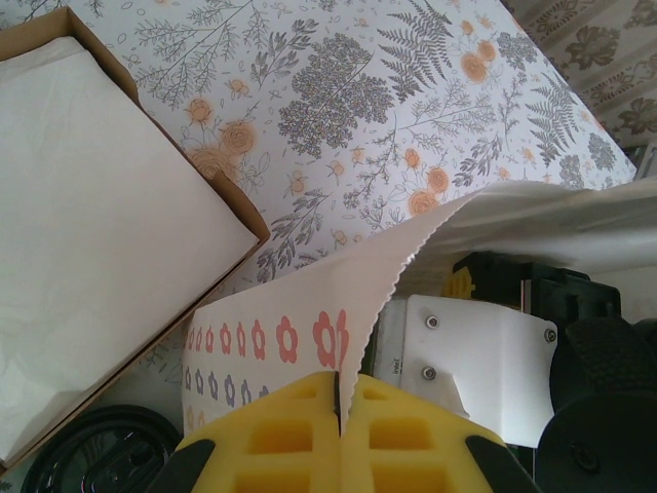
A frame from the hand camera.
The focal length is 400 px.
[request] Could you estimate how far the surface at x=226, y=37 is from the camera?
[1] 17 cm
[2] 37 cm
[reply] [2]
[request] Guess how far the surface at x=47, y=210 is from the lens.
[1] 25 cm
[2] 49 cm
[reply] [1]
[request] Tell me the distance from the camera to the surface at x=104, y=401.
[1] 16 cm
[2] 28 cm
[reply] [2]
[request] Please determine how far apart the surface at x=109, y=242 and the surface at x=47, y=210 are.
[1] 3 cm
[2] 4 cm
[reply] [2]
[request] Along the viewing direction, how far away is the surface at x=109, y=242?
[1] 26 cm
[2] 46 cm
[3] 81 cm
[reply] [1]
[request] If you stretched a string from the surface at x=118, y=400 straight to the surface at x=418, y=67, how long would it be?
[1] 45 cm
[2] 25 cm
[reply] [1]
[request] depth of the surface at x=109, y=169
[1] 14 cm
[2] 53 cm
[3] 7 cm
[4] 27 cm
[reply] [4]
